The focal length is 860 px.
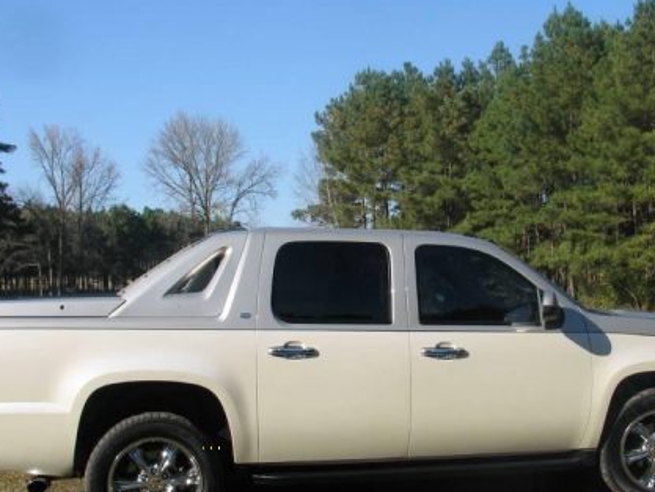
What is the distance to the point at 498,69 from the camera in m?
57.1

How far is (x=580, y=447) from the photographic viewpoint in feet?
18.4

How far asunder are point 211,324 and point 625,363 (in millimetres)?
2733

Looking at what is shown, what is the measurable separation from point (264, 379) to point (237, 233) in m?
1.01

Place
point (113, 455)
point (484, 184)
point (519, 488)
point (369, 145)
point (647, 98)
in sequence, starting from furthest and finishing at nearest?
1. point (369, 145)
2. point (484, 184)
3. point (647, 98)
4. point (519, 488)
5. point (113, 455)

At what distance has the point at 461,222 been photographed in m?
50.2

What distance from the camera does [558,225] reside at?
44630 millimetres

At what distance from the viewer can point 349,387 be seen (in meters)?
5.28

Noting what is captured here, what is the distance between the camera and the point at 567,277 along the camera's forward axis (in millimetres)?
45488

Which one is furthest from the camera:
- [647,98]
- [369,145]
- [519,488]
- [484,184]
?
[369,145]

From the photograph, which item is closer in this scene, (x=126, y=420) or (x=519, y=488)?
(x=126, y=420)

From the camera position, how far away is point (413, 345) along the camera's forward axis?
5368mm

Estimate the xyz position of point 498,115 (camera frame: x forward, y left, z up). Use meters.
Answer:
(48.09, -9.59, 7.30)

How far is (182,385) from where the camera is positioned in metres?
5.27

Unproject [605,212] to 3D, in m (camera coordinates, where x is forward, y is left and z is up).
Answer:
(39.72, -13.01, 1.55)

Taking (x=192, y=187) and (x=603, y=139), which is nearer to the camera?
(x=603, y=139)

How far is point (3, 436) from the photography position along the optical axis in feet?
16.6

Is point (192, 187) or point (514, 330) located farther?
point (192, 187)

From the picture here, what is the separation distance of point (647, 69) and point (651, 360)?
1338 inches

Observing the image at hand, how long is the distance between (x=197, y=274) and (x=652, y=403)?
3.15 meters

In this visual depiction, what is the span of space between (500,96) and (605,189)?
13.1 meters

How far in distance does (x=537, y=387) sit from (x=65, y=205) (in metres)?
80.4

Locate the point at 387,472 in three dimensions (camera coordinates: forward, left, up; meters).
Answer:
(5.34, -0.37, -1.41)
